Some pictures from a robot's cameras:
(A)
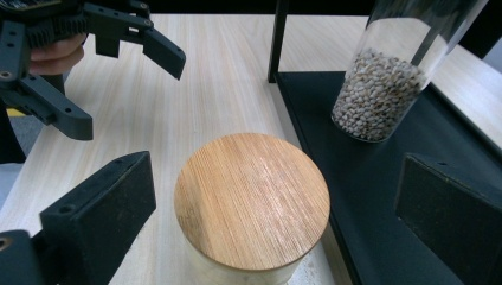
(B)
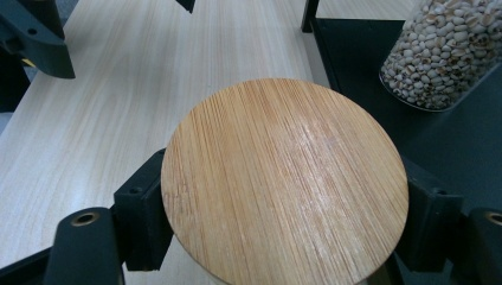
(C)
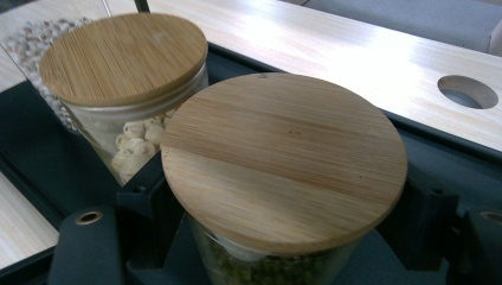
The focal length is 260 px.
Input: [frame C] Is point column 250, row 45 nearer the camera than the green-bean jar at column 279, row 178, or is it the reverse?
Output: The green-bean jar at column 279, row 178.
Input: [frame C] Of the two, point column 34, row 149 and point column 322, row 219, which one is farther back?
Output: Point column 34, row 149.
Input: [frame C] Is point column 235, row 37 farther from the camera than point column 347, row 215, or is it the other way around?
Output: Point column 235, row 37.
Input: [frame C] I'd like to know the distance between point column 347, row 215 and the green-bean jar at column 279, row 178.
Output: Roughly 1.9 centimeters.
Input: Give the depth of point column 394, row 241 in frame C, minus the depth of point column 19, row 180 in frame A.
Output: -16.6 centimeters.
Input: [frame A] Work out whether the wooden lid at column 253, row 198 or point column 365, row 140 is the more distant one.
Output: Point column 365, row 140.
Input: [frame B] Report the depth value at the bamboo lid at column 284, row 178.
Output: Roughly 7.5 centimeters.
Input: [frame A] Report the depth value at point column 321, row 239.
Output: Roughly 23.2 centimeters.
